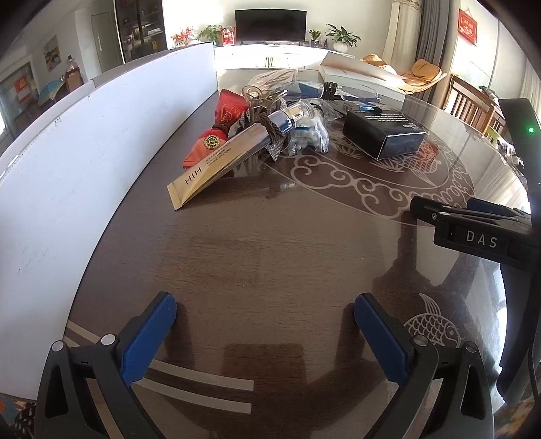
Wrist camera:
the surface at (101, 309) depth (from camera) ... 10 centimeters
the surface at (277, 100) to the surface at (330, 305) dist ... 17 centimeters
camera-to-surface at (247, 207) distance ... 16 centimeters
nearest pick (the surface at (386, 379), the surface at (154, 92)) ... the surface at (386, 379)
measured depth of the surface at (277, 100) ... 17 centimeters
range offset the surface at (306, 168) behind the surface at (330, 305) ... 7 centimeters
